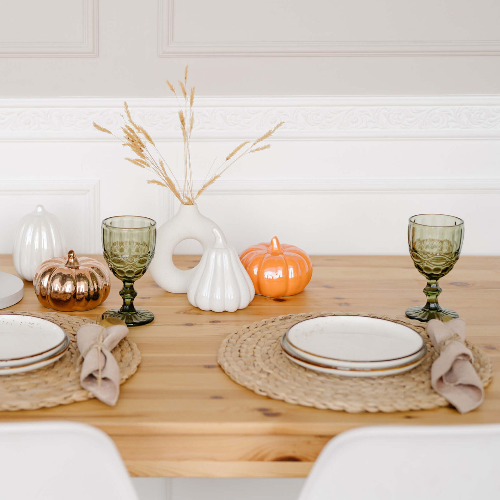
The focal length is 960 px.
**Held next to each other, which is bigger, the woven round placemat at pixel (330, 390) or the stacked white plate at pixel (354, 345)?
a. the woven round placemat
b. the stacked white plate**
a. the woven round placemat

**Let me know the length of the white dinner plate at pixel (353, 364).
a. 0.2 m
b. 0.1 m**
a. 0.2 m

**Could you tell me whether the green glass goblet at pixel (129, 261) would fit into a gap 0.1 m wide?
a. No
b. Yes**
b. Yes

**Checking: how far is the green glass goblet at pixel (129, 261) from the stacked white plate at pixel (354, 345)?
a. 0.7 m
b. 0.4 m**
b. 0.4 m

